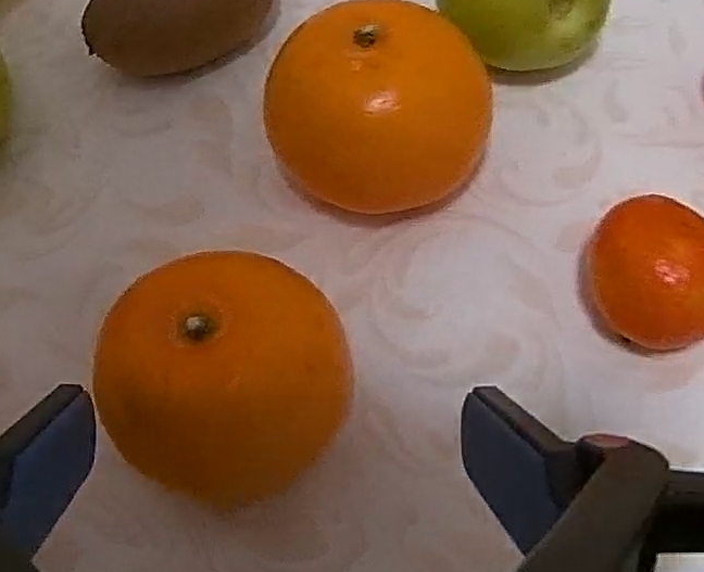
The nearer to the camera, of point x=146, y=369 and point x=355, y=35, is point x=146, y=369.
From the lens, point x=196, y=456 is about 6.4 inches away.
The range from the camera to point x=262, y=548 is 7.2 inches.
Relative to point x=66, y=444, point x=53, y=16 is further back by 6.6 inches.
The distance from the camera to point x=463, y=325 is 8.1 inches.
